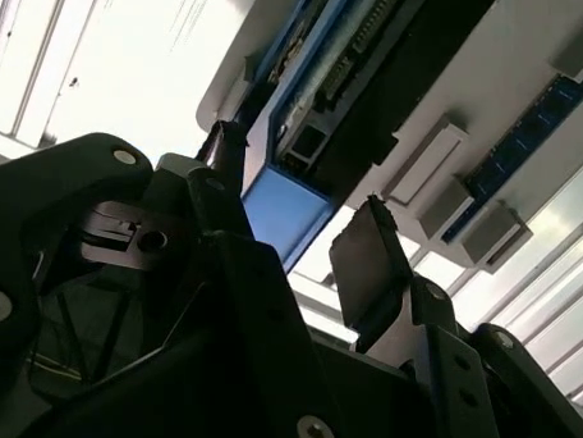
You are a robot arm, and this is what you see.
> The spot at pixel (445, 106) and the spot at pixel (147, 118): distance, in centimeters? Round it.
16 centimeters
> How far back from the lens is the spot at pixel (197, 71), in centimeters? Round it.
27 centimeters
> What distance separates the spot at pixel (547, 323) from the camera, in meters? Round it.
0.38 meters
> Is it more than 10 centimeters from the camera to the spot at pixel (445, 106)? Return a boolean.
true
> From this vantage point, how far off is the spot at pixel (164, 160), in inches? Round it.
5 inches
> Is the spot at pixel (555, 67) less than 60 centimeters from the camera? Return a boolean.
true
